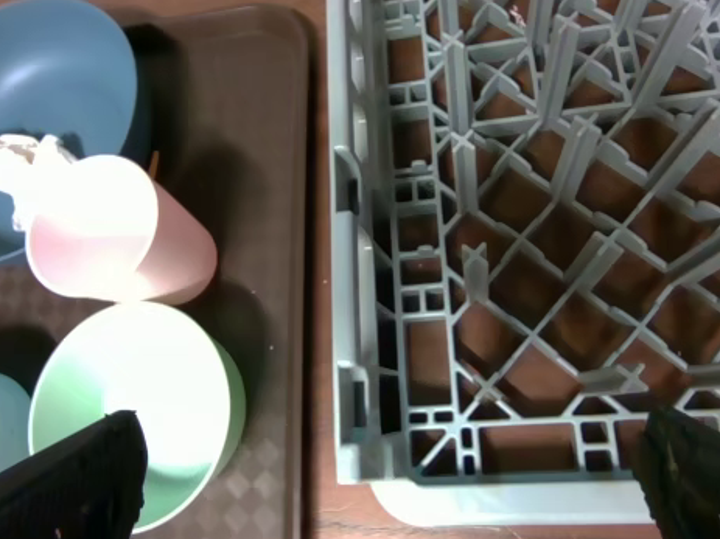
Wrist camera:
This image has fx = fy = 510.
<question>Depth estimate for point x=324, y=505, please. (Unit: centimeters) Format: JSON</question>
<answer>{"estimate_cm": 28.4}</answer>
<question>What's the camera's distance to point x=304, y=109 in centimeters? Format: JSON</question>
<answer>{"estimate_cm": 34.8}</answer>
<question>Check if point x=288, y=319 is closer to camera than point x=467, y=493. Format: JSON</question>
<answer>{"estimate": false}</answer>
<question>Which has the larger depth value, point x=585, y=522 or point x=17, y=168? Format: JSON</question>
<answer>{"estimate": "point x=17, y=168"}</answer>
